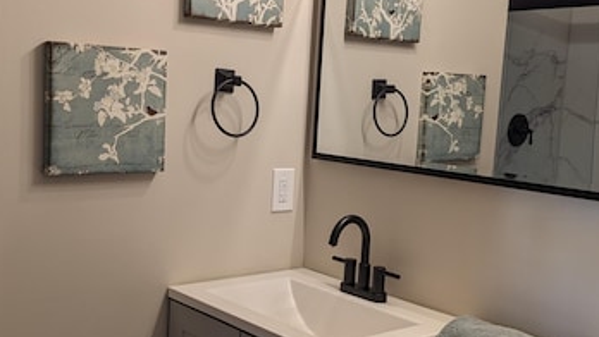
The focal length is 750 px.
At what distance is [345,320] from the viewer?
2.12 metres

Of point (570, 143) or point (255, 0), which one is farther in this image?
point (255, 0)

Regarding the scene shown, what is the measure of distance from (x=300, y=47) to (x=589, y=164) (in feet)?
3.23

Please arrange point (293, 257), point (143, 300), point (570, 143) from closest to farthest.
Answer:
point (570, 143), point (143, 300), point (293, 257)

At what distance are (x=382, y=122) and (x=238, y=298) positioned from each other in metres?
0.65

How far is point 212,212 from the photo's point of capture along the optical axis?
219 cm

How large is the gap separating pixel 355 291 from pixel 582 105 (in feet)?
2.67

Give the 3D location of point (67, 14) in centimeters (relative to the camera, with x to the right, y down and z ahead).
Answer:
(-58, -38, 183)

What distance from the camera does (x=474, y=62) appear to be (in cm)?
194

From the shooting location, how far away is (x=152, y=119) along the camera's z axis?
1.99 m

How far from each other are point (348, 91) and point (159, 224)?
2.28 feet

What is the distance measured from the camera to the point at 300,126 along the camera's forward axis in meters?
2.38

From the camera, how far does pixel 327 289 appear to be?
2204 millimetres

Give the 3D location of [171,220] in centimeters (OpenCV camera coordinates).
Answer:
(-36, 15, 210)

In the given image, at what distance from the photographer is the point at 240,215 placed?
2.26 metres

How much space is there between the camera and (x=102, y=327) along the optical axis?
199 cm

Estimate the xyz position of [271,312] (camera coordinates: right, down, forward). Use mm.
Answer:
(-85, 425, 2218)

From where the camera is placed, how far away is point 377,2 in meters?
2.18

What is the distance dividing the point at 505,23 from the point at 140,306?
1.22 meters

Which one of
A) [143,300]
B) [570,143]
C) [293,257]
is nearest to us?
[570,143]

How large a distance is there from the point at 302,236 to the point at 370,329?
0.49 meters
